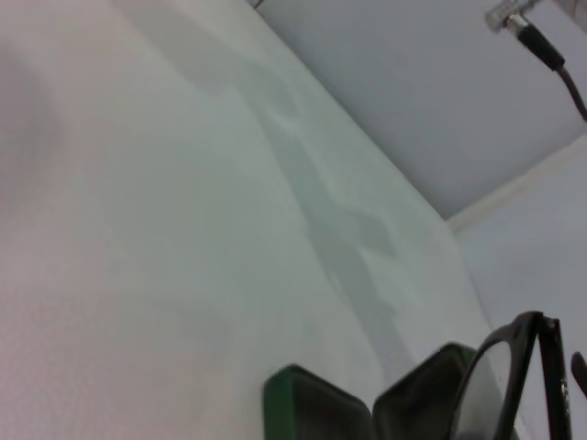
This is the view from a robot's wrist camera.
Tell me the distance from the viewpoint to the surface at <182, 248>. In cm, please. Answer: 26.4
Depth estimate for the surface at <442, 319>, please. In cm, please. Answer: 50.0
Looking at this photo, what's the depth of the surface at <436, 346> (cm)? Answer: 45.3
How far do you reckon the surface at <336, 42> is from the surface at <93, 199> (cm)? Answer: 43.6
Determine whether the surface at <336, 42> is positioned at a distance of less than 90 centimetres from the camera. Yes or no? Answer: yes
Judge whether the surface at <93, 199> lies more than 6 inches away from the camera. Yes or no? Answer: yes
